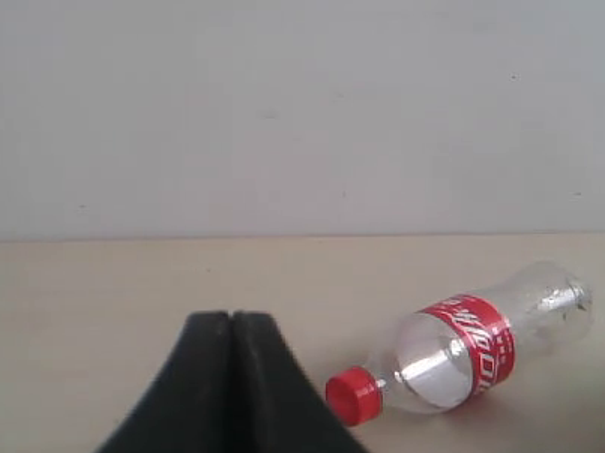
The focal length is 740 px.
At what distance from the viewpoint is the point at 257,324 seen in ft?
0.367

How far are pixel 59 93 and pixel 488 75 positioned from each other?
1.239ft

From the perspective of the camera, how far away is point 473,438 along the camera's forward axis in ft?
1.577

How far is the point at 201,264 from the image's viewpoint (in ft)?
2.119

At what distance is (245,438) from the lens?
0.299 feet

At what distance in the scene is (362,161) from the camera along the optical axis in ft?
2.264

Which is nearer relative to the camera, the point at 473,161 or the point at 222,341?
the point at 222,341

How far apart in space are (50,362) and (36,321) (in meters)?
0.052

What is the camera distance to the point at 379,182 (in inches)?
27.74

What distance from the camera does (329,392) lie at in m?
0.457

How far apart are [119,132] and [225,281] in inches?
6.21

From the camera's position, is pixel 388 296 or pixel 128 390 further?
pixel 388 296

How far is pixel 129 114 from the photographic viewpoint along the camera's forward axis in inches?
24.33

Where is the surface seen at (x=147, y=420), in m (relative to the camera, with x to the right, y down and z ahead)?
(-0.017, 0.022, 0.083)

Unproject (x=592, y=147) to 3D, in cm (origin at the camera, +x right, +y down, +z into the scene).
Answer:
(27.4, -7.7, 73.6)

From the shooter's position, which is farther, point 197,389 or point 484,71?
point 484,71

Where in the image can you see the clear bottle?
[458,353]

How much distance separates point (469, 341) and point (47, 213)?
38.0 centimetres
